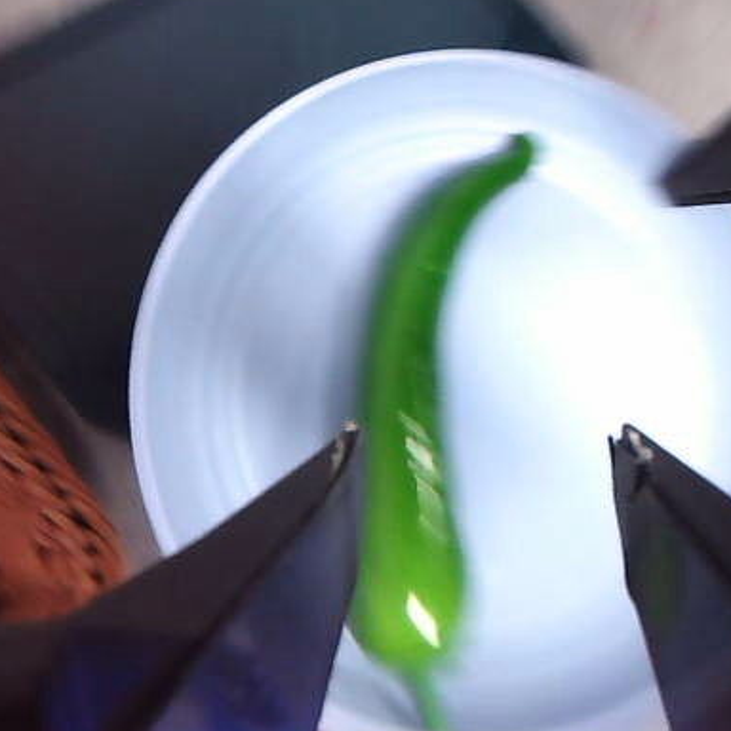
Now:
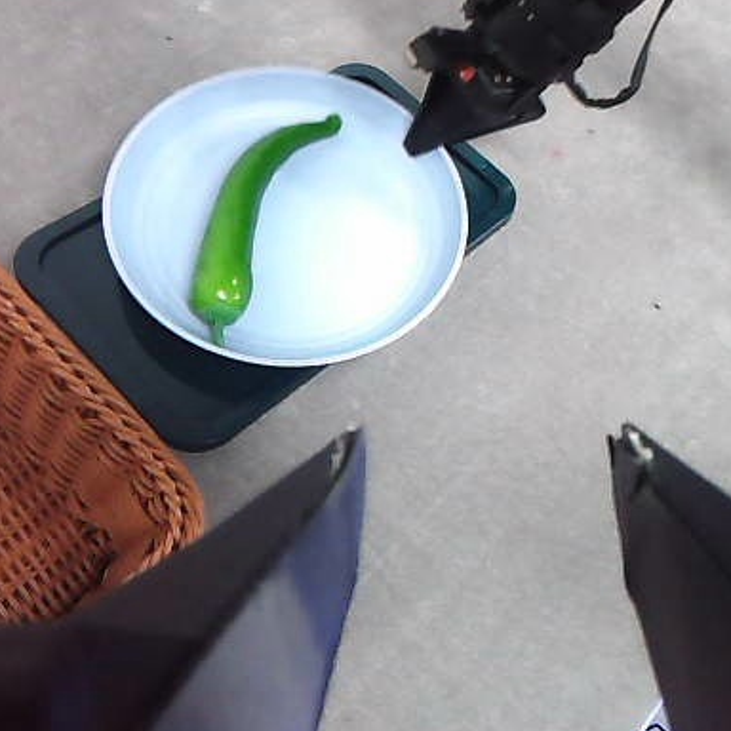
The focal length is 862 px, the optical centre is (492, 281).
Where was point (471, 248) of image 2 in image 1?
hidden
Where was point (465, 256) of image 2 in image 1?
hidden
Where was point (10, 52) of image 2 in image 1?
out of view
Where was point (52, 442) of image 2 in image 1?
out of view
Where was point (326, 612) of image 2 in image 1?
on the gripper
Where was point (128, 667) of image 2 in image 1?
on the gripper
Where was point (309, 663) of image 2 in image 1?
on the gripper
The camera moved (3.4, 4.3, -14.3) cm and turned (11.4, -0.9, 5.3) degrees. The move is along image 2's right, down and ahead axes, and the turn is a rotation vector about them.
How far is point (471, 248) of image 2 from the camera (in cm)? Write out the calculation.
In image 1: hidden, so can't triangulate
Depth by eye ≈ 54.5 cm
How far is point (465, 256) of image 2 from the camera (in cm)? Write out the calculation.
In image 1: hidden, so can't triangulate
Depth by eye ≈ 54.2 cm
